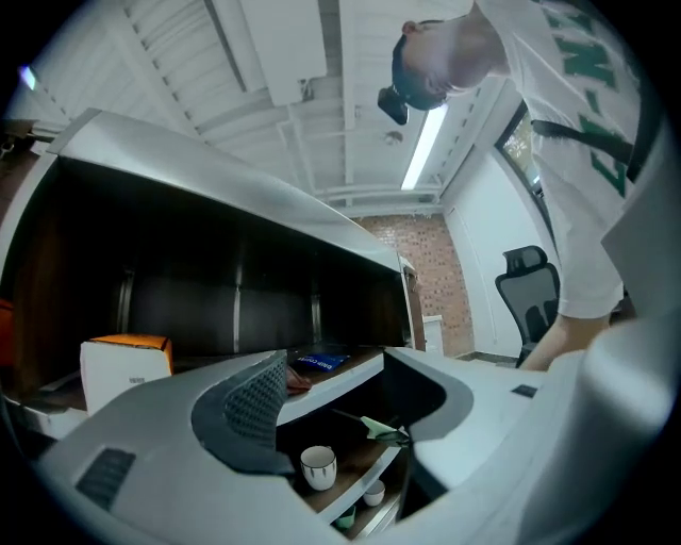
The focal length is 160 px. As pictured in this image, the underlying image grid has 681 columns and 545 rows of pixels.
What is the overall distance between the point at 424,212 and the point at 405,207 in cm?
41.6

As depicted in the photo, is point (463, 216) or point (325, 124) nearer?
point (325, 124)

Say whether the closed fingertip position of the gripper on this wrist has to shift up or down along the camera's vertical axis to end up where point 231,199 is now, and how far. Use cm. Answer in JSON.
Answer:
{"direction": "up", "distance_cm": 14.3}

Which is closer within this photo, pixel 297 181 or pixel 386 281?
pixel 386 281

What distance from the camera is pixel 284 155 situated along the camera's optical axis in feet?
6.11

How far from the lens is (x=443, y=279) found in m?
2.34

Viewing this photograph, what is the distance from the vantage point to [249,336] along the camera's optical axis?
1.754 feet

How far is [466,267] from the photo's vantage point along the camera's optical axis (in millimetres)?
2224

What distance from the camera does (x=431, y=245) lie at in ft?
8.30

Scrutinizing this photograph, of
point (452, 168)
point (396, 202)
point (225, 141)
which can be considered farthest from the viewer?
point (396, 202)

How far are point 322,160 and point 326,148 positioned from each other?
0.20 m

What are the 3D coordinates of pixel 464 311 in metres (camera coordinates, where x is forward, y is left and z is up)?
(2.146, -1.997, -0.646)

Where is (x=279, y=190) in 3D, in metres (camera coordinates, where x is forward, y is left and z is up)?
(0.228, 0.094, 0.127)

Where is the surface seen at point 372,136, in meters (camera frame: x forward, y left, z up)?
(1.691, -0.434, 1.730)

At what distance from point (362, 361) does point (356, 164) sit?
99.44 inches

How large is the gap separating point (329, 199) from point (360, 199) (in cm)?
66.5

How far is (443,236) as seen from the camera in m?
2.56

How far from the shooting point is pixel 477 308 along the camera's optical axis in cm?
198.9

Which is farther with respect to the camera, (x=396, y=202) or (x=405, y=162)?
(x=396, y=202)

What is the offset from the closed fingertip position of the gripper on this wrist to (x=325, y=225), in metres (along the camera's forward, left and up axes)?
(0.177, 0.034, 0.137)

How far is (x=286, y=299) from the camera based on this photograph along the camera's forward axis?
2.274ft

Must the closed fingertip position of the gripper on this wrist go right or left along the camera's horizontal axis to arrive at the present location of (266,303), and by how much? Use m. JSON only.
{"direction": "left", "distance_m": 0.306}

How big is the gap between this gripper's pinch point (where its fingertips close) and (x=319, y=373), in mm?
231

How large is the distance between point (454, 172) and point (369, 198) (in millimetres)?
1518

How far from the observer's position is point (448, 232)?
2574mm

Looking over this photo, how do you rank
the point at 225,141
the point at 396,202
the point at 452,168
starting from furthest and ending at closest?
the point at 396,202, the point at 452,168, the point at 225,141

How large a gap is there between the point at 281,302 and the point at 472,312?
2.82 m
